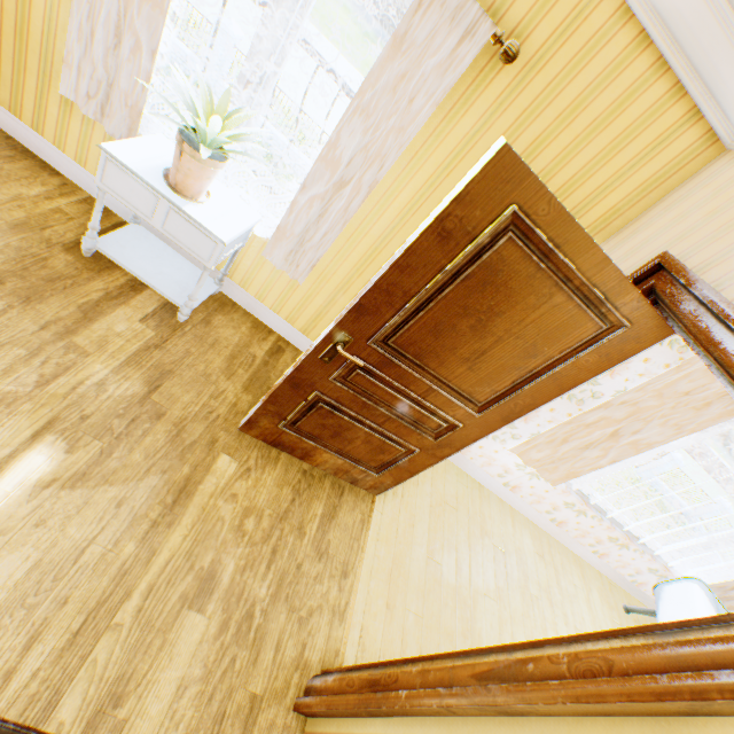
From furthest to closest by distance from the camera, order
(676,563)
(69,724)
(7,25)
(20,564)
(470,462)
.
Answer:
(676,563) → (470,462) → (7,25) → (20,564) → (69,724)

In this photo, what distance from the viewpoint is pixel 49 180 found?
273cm

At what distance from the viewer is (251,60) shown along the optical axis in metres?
2.24

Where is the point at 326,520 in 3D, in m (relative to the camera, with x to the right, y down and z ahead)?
(-0.29, 1.09, 2.61)

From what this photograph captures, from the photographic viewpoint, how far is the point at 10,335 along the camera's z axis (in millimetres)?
2014

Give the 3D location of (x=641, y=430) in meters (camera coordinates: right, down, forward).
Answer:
(2.33, 0.54, 3.11)

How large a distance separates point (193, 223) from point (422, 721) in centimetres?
267

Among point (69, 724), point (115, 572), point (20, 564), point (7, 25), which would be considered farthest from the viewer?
point (7, 25)

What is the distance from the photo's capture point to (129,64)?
7.24 feet

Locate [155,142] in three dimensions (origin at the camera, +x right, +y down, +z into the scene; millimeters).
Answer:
(-1347, -1427, 2336)

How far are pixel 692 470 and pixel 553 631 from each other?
144 feet

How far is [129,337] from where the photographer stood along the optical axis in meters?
2.44

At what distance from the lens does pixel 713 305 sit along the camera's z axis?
1392 millimetres

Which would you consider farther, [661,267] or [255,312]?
[255,312]

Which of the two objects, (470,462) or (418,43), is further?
(470,462)

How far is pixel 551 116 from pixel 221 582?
3163mm

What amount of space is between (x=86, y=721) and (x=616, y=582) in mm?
5599

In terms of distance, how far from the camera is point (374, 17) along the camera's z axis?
180 ft

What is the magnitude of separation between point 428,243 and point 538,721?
66.2 inches

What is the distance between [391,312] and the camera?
1798mm

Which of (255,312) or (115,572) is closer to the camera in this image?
(115,572)

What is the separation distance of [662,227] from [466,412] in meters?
1.49

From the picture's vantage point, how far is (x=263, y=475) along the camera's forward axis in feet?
8.18
